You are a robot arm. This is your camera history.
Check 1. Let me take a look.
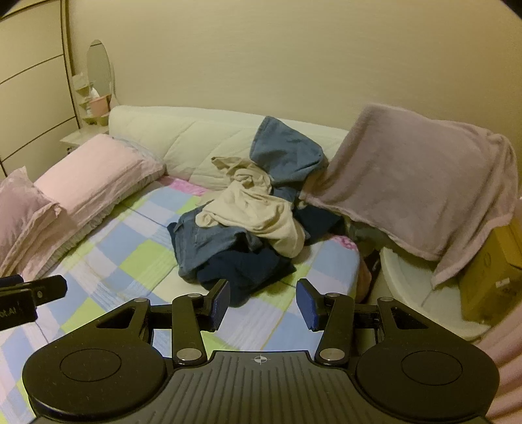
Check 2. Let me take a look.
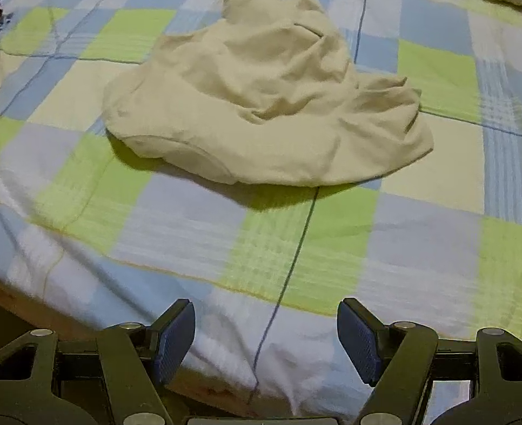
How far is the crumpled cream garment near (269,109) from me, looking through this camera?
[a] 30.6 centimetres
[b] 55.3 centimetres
b
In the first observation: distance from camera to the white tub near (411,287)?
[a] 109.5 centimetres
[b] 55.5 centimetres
b
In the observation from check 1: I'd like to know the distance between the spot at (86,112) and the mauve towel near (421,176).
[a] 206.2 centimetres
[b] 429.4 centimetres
a
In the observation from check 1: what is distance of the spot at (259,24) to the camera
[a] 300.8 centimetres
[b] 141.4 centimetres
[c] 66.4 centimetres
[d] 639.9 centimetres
c
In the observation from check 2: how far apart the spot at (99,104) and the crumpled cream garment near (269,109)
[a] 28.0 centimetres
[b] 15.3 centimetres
a
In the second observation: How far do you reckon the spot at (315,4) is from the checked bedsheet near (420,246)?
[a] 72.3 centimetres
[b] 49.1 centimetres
b
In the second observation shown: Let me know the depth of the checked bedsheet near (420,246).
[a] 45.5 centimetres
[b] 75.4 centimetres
a
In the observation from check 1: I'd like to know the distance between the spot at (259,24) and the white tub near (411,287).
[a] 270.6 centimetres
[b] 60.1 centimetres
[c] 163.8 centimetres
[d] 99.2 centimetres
d
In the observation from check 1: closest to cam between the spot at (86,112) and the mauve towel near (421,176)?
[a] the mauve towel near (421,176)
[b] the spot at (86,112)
a
